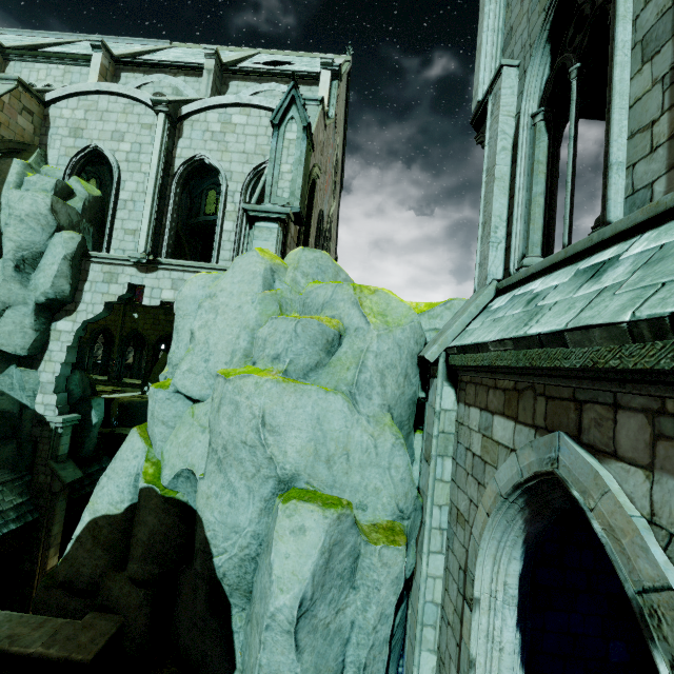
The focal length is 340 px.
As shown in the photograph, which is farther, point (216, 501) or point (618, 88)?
point (216, 501)

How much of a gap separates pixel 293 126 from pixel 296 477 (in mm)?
8563

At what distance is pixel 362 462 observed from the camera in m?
5.47

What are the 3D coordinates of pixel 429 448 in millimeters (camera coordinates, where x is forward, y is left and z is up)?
(6051, -1655, -1995)

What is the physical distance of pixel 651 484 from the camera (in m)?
2.11

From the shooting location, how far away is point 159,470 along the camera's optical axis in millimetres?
7250

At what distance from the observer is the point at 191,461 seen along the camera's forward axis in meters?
6.65

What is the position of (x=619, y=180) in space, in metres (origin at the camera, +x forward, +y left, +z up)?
(3.53, -2.96, 1.64)

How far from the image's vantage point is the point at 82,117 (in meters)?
14.2

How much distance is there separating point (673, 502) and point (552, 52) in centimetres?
669

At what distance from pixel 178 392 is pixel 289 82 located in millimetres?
17823

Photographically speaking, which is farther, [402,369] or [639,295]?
[402,369]

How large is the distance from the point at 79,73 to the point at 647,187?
2547cm

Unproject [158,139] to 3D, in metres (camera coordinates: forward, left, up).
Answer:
(13.30, 7.04, 7.79)

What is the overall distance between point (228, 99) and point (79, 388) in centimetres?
1365

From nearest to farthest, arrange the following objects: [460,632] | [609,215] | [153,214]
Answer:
[609,215] < [460,632] < [153,214]

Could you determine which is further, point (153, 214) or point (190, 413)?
point (153, 214)

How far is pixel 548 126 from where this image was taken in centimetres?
550

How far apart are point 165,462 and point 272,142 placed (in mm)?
8106

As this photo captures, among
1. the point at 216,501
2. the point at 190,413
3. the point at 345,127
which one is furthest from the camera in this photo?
the point at 345,127

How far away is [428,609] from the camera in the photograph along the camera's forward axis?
18.3 ft

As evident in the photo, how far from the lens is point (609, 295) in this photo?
2564mm

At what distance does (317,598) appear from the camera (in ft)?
14.4
